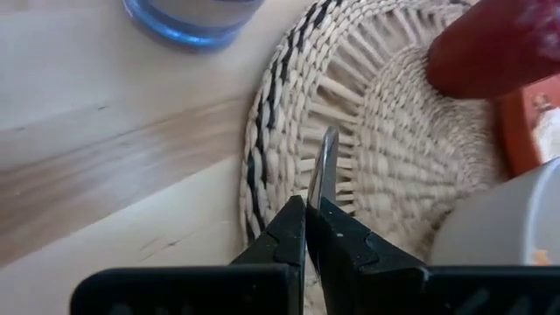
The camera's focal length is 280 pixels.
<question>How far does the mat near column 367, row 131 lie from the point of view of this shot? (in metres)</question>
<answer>0.180 metres</answer>
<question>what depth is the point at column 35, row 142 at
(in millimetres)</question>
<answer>105 millimetres</answer>
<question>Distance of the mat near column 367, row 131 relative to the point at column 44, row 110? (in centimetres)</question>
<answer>16.3 centimetres</answer>
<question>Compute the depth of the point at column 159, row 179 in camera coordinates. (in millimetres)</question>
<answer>122 millimetres</answer>
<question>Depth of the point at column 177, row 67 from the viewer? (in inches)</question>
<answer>5.4 inches</answer>
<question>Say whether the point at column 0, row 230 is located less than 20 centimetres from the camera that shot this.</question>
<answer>yes</answer>
